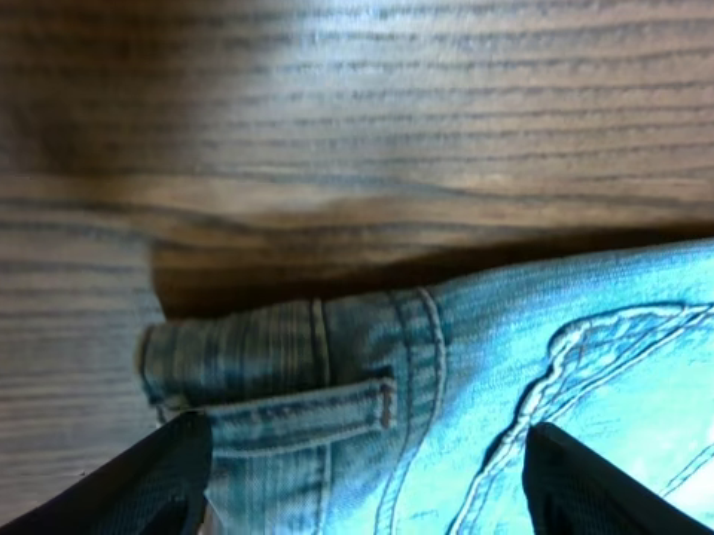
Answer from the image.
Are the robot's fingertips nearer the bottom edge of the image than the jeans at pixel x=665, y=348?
Yes.
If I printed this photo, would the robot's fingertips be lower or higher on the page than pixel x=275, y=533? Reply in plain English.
In the photo, the robot's fingertips appear higher than pixel x=275, y=533.
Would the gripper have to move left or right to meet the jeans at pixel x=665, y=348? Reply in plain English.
Compared with the jaws, the jeans are off to the right.
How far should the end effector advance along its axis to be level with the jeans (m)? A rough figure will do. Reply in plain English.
Along where the gripper points, the separation between its tips and the jeans is 0.06 m.
